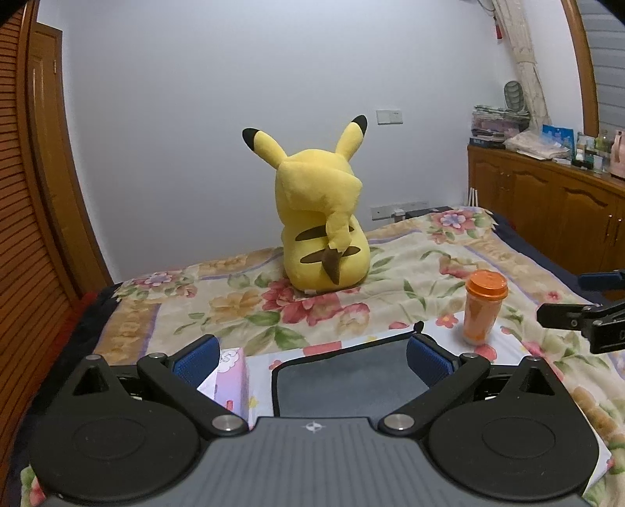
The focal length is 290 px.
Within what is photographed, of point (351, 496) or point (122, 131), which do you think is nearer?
point (351, 496)

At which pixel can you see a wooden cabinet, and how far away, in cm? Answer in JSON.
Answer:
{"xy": [547, 203], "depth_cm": 108.2}

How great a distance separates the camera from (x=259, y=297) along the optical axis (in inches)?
29.69

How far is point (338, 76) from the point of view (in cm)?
133.4

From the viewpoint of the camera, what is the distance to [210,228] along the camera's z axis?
62.62 inches

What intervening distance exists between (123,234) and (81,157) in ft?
1.882

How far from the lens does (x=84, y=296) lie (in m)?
0.657

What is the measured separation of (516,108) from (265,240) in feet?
6.274

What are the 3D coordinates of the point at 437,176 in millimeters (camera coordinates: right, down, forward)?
(785, -607, 1692)

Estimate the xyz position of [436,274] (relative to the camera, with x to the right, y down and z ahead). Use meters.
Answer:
(0.324, 0.013, 0.734)

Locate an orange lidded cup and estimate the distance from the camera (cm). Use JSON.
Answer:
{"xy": [484, 308], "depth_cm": 42.6}

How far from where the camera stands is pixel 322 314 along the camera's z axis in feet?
2.164

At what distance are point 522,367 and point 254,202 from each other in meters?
1.607

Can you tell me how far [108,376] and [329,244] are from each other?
1.979ft

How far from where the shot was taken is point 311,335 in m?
0.603

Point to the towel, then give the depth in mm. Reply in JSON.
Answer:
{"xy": [348, 384], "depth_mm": 434}

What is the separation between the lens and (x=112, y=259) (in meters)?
1.535

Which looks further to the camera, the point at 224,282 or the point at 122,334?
the point at 224,282

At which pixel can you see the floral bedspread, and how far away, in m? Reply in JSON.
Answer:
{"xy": [410, 273], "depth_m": 0.751}

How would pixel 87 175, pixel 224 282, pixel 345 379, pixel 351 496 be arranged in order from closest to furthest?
pixel 351 496
pixel 345 379
pixel 224 282
pixel 87 175

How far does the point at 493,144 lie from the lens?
1388 millimetres
